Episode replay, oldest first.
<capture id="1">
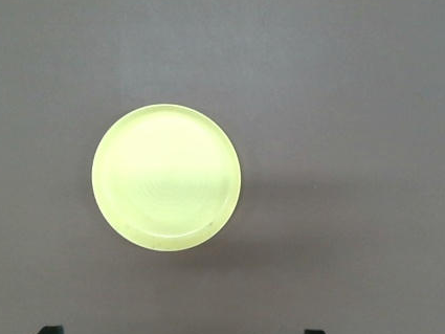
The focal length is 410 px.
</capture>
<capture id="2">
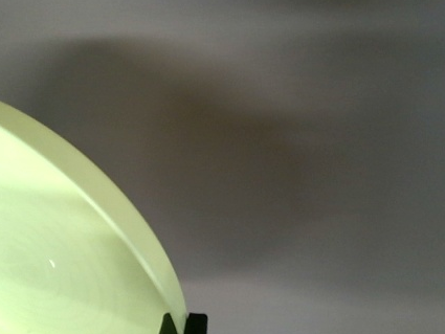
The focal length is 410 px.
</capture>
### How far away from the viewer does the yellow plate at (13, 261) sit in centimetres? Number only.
18.2

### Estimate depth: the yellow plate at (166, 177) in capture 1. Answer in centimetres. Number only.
51.5

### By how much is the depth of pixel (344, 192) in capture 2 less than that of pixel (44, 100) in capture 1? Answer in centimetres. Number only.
25.6

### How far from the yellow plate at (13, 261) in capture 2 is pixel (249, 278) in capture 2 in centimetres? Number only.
17.3

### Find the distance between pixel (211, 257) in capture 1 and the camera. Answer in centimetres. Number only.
53.3

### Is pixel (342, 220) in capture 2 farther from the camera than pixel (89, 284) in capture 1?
No.

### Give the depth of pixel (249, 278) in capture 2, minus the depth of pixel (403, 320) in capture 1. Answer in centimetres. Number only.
-24.4

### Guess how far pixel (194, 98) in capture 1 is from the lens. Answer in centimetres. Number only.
50.7

